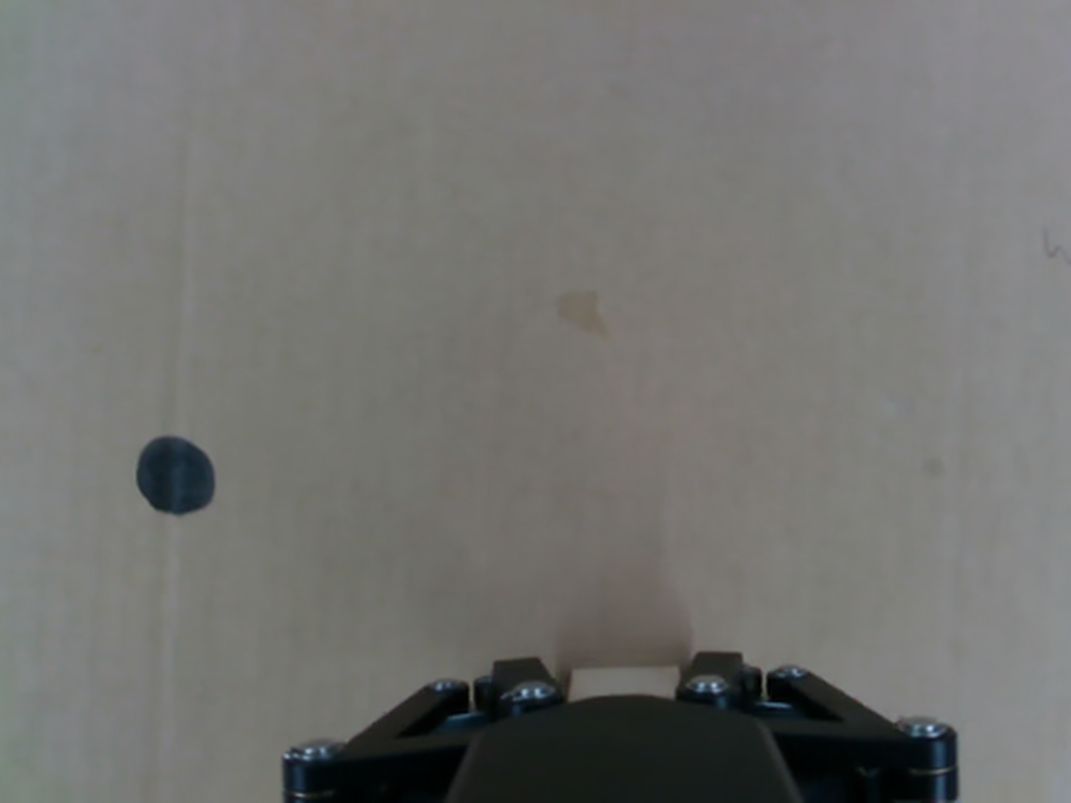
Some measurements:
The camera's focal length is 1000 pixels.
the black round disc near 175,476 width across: 0.021 m
